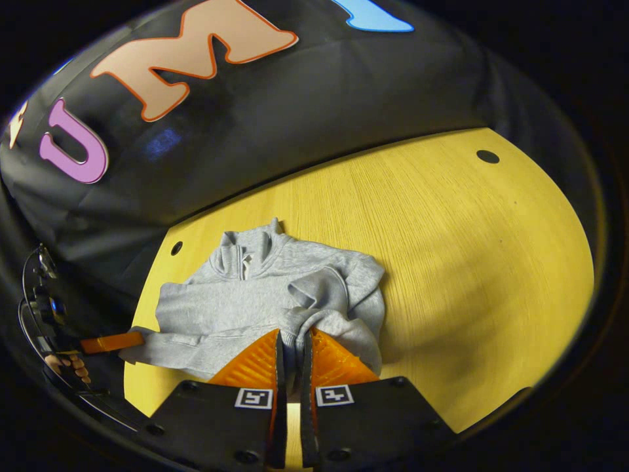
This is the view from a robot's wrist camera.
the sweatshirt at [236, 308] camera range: 28 centimetres
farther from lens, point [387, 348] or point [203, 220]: Point [203, 220]
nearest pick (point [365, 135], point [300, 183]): Point [365, 135]
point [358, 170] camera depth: 45 centimetres
